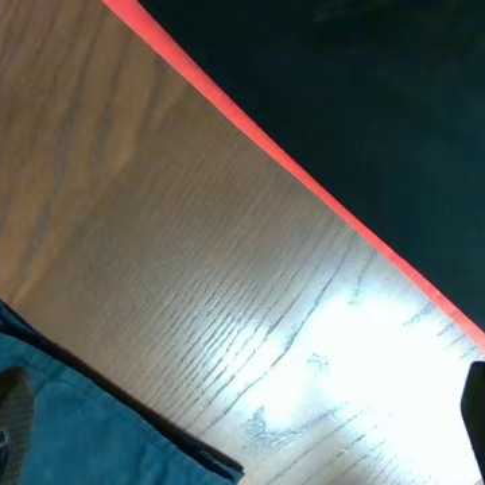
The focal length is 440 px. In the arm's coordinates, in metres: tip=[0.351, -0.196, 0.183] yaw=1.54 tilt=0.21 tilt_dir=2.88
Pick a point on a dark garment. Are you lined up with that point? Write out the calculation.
Dark garment: pixel (477, 115)
Going straight down, the gripper lands at: (231, 228)
Error right in the picture ≈ 0.150 m
Error up in the picture ≈ 0.072 m
Picture right, in the arm's axes = (cos(yaw), sin(yaw)) = (cos(1.54), sin(1.54)) = (0.031, 1.000)
Picture up, in the arm's axes = (-sin(yaw), cos(yaw)) = (-1.000, 0.031)
Move = error right × picture right + error up × picture up = 0.150 × (0.031, 1.000) + 0.072 × (-1.000, 0.031) = (-0.067, 0.152) m
Goal = tip + move = (0.351, -0.196) + (-0.067, 0.152) = (0.284, -0.044) m
Distance to move = √((-0.067)² + 0.152²) = 0.166 m
Lined up (within 0.02 m)? 0.166 ≥ 0.02, so no
